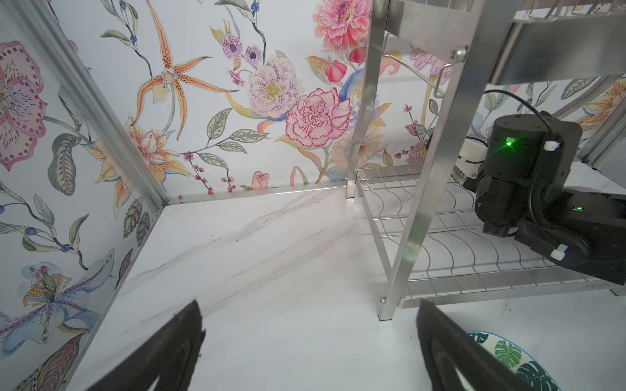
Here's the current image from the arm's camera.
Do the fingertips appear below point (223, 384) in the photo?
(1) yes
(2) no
(2) no
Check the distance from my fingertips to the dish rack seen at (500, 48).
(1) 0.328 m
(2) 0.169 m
(2) 0.169 m
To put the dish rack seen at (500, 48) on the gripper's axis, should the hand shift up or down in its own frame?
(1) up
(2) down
(1) up
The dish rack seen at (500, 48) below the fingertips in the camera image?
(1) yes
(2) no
(2) no
